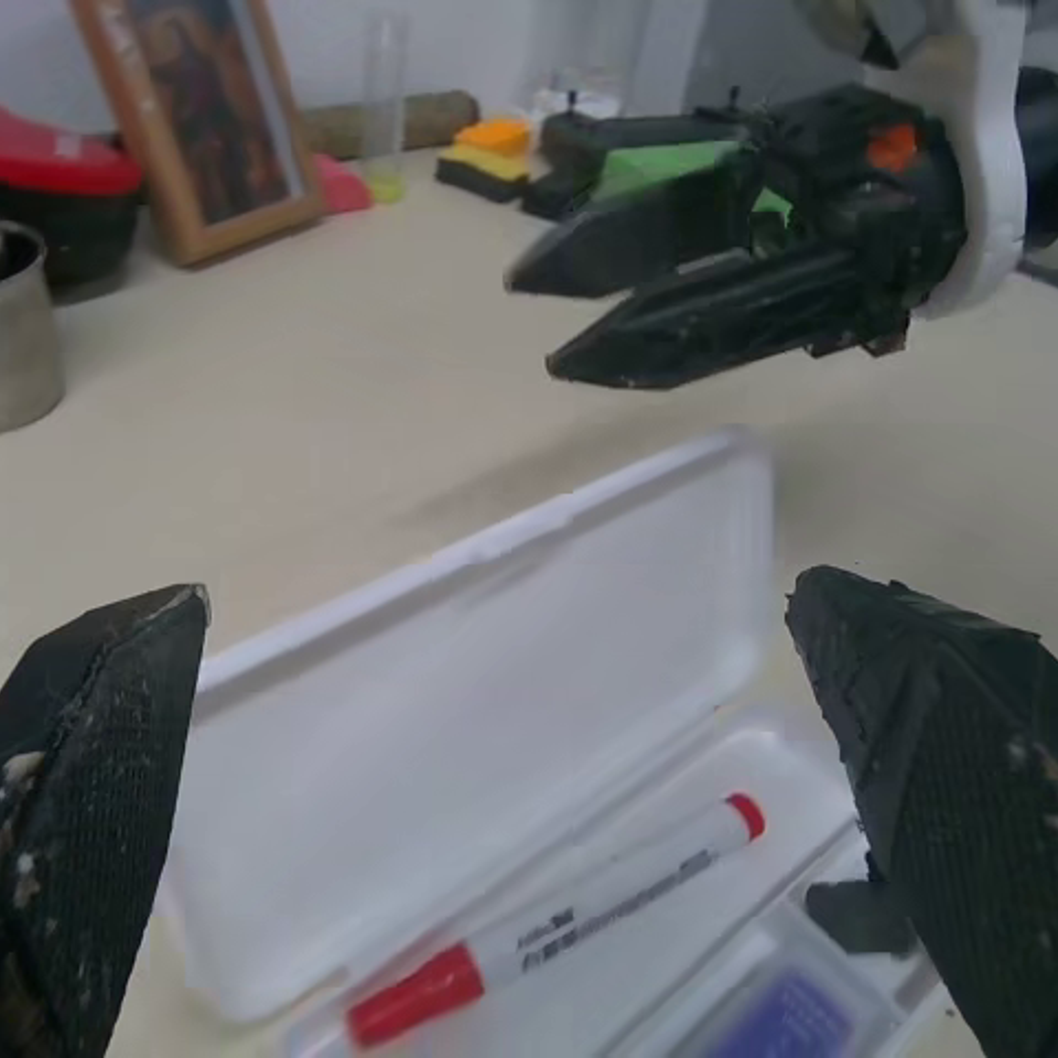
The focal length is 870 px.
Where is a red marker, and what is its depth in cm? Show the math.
Position in the image: (543, 935)
Endpoints: (543, 901), (572, 954)
Size in the image = √((572 - 543)² + (954 - 901)²) = 60 px
Actual size ≈ 1.5 cm
Depth = focal length × actual size / size in the image = 870 × 1.5 / 60 = 21.8 cm
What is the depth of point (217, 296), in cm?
50.8
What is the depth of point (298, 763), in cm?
19.2
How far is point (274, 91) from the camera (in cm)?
56.6
